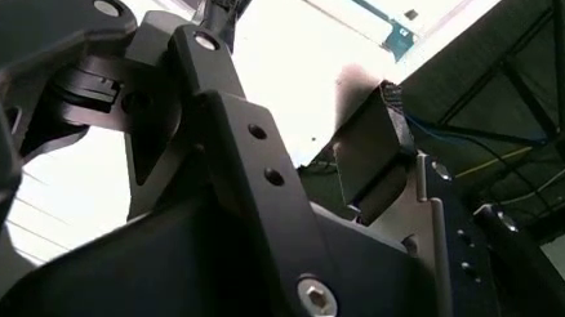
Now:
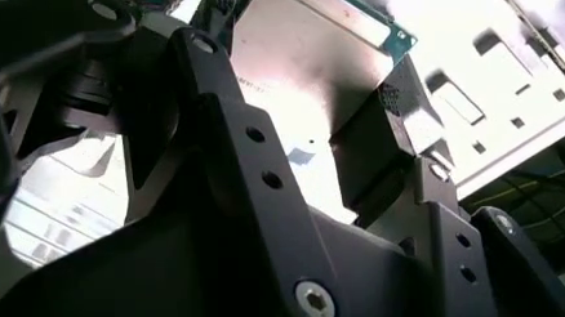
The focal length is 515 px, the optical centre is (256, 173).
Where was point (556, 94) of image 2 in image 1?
out of view
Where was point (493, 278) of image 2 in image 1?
on the gripper
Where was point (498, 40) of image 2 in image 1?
out of view
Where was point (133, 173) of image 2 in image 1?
on the gripper
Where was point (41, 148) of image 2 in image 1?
on the gripper
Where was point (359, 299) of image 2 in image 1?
on the gripper
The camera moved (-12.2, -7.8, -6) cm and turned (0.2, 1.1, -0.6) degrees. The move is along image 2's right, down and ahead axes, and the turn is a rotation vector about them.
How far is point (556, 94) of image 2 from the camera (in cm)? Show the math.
In image 1: out of view, so can't triangulate
Depth: about 43.9 cm
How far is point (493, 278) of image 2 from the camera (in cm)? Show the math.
In image 1: it moves with the camera, so can't triangulate
Depth: about 11.8 cm
